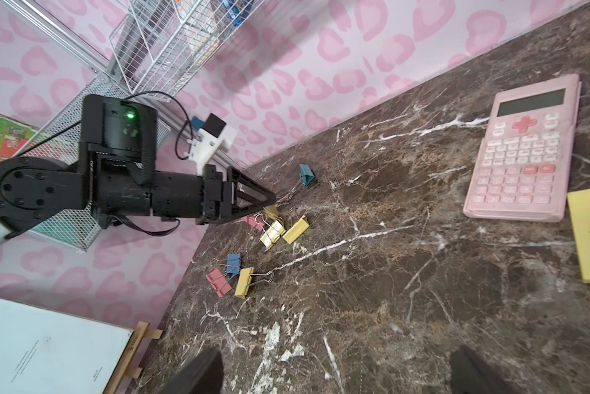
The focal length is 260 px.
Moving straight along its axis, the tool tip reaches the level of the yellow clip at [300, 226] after 0.343 metres.
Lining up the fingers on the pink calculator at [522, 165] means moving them 0.190 metres right and 0.014 metres up.
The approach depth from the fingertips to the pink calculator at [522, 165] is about 0.192 metres.
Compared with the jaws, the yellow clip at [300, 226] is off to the left.
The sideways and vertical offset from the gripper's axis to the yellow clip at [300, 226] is 0.060 metres left and 0.136 metres down.
